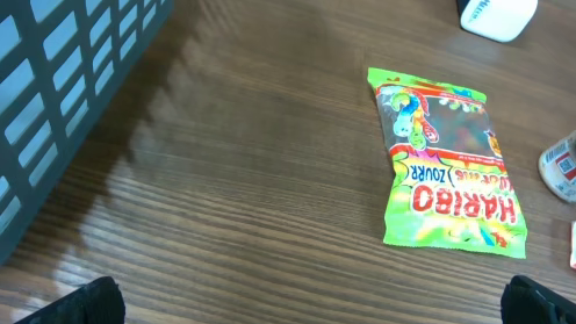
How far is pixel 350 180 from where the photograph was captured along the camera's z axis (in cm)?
32.9

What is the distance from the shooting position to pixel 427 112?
35.0cm

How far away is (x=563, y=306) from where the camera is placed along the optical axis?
7.1 centimetres

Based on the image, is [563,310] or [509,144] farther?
[509,144]

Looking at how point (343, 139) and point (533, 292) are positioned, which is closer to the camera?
point (533, 292)

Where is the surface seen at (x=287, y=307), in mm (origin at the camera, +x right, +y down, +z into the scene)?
(0, 101, 263)

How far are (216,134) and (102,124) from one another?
87 millimetres

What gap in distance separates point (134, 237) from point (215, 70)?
0.173 metres

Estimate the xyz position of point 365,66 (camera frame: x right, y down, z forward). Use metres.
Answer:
(0.086, -0.106, 0.413)

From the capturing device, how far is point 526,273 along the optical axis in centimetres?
31.6

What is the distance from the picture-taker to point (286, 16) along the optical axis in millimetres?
429

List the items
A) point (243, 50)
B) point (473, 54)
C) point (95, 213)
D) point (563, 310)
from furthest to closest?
point (473, 54) → point (243, 50) → point (95, 213) → point (563, 310)

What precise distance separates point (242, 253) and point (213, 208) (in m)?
0.041

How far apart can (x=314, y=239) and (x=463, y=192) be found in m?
0.137

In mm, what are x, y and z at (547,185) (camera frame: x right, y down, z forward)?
(273, 24, 373)

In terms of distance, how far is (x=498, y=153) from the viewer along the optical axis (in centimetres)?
34.6

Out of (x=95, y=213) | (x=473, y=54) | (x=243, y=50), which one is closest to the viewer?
(x=95, y=213)

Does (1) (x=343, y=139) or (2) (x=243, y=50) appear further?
(2) (x=243, y=50)

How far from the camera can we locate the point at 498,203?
31.8 centimetres

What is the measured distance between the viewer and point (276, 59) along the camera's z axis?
0.388 meters

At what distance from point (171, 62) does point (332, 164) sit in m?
0.176

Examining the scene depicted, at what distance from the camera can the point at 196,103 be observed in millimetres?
338

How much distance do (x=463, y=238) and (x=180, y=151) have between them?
0.246 metres
